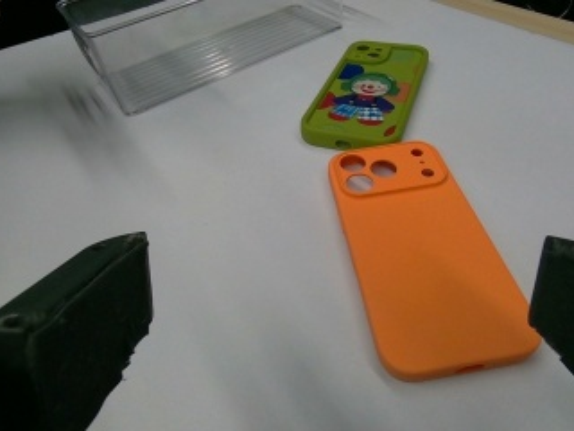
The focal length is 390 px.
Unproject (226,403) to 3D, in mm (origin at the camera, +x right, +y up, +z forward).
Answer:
(-27, -86, 179)

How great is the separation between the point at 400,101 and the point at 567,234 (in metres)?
0.15

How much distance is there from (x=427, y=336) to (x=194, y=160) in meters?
0.21

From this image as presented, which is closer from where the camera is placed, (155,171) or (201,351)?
(201,351)

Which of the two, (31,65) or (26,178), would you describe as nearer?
(26,178)

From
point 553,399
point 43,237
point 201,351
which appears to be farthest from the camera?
point 43,237

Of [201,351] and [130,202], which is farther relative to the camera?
[130,202]

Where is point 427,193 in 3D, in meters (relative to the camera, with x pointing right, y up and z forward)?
(0.085, 0.014, 0.233)

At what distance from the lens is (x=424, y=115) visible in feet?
1.00

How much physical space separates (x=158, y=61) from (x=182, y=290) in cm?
26.2

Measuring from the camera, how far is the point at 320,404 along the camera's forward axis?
0.17 meters

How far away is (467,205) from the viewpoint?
22.3 cm

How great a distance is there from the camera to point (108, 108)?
0.37 meters

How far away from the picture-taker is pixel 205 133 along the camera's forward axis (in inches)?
12.74

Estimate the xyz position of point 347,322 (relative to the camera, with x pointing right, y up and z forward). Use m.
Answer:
(0.031, -0.054, 0.197)

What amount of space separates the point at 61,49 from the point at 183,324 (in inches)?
17.07

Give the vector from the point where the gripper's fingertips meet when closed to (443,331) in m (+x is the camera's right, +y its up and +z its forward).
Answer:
(0.059, -0.047, 0.064)

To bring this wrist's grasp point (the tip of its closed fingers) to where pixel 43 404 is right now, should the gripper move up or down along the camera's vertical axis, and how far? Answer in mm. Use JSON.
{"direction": "down", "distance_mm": 18}

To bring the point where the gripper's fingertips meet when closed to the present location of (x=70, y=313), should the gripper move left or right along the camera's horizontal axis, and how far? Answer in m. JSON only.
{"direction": "left", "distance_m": 0.044}

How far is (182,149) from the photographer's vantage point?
0.31m

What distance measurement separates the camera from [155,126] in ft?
1.12

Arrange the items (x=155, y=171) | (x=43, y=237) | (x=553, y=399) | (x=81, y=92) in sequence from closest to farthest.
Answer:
(x=553, y=399) → (x=43, y=237) → (x=155, y=171) → (x=81, y=92)

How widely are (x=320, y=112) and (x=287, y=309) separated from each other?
0.543ft

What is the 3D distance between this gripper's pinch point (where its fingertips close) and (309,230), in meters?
0.13

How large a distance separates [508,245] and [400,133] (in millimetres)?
107

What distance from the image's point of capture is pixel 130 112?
35.7 cm

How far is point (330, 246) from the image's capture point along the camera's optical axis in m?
0.23
